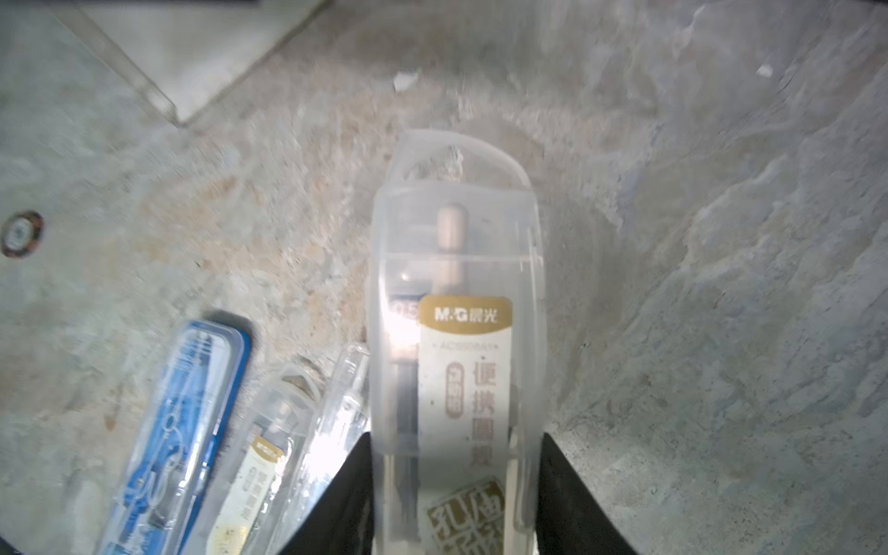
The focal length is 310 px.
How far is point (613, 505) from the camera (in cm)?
17.2
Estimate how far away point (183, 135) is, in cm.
26.1
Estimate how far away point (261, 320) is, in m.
0.220
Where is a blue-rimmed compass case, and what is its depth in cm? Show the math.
Pixel: (183, 424)
Edges: (139, 432), (213, 458)
Apparent size = √((213 − 139)² + (458 − 432)²) = 78 px
Physical size ≈ 4.9 cm
Depth = focal length × physical size / apparent size = 310 × 4.9 / 78 = 19.5 cm
